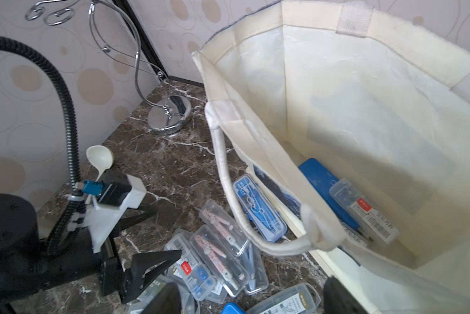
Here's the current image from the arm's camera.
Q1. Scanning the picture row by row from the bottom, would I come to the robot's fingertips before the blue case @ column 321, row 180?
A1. yes

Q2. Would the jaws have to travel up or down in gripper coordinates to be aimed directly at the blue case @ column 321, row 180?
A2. down

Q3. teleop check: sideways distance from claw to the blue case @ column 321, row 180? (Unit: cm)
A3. right: 14.0

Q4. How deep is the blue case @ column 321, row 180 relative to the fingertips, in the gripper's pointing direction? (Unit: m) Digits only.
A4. 0.310

